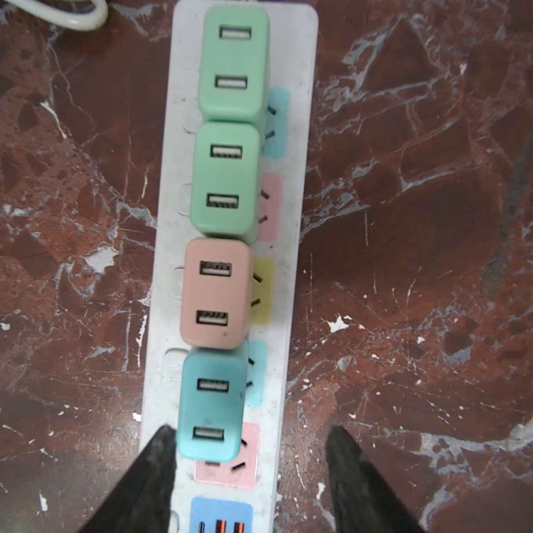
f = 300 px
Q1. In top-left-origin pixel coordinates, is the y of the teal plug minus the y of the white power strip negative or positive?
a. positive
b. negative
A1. a.

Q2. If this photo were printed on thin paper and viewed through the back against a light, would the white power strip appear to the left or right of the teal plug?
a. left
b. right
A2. a.

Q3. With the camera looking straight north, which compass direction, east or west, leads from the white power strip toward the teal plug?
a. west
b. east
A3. a.

